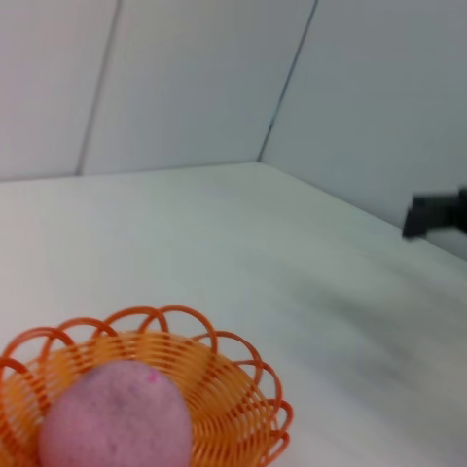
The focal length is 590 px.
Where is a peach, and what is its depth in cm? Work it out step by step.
Pixel: (115, 418)
Edge pixels: (48, 413), (189, 413)
Size in pixels = 189 - 48 = 141 px
Physical size ~ 5.8 cm
Depth = focal length * physical size / size in pixels = 590 * 5.8 / 141 = 24.3 cm
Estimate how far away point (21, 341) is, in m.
0.27
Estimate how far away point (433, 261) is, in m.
0.77
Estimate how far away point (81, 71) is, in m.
0.54
